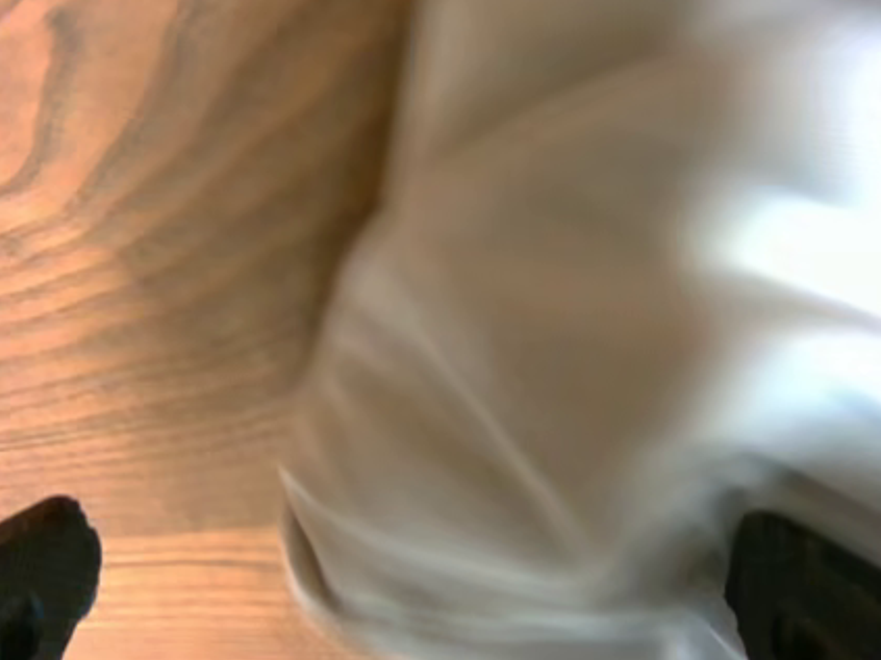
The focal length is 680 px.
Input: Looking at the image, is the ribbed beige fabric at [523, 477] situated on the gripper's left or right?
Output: right
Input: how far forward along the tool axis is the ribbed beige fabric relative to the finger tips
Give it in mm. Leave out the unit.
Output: 25
